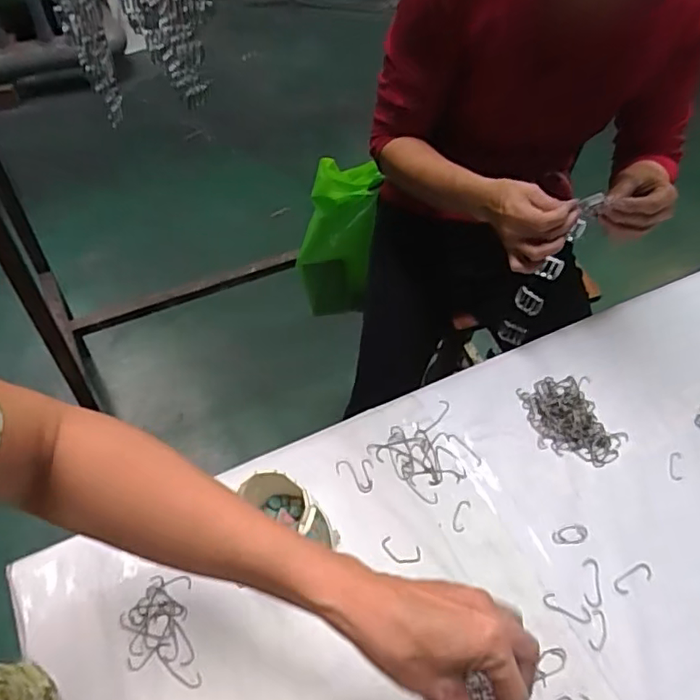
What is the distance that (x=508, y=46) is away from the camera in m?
0.739

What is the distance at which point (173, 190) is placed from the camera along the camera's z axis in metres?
1.947

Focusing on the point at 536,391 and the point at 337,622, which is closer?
the point at 337,622

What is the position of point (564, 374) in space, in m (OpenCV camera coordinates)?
(0.264, 0.030, 0.714)

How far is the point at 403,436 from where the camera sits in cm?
64.8

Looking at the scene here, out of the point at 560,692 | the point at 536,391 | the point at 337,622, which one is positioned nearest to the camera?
the point at 337,622

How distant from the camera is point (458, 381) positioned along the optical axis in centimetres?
70.4

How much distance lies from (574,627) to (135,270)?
5.049 feet

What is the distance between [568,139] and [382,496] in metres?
0.599

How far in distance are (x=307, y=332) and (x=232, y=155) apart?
0.935 meters

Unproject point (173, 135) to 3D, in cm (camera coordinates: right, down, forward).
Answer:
(-62.6, -76.2, 206.3)

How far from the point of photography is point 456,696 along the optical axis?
1.055ft

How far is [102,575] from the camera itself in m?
0.542

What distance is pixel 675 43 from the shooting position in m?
0.713

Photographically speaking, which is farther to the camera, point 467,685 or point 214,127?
point 214,127

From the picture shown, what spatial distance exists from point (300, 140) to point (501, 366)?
68.57 inches

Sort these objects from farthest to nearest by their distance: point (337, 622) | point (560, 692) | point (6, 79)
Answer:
point (6, 79), point (560, 692), point (337, 622)

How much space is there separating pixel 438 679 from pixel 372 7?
2.710 metres

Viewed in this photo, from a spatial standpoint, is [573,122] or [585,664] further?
[573,122]

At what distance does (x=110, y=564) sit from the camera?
21.50 inches

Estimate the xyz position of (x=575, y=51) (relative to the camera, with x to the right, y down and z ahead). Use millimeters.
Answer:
(282, -374, 730)

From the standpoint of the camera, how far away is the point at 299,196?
80.23 inches

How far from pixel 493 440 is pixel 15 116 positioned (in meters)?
1.911
